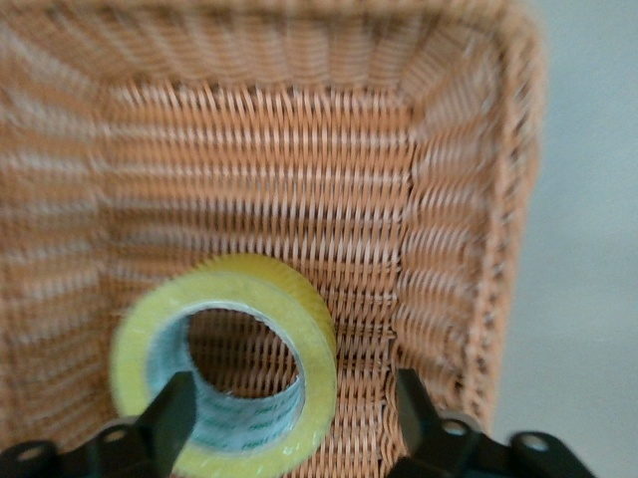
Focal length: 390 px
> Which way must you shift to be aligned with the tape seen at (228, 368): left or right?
Easy: left.
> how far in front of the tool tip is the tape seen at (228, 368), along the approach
Looks like 71 mm.
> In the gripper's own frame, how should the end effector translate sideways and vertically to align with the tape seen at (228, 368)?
The gripper should go 46 mm left and 28 mm down.
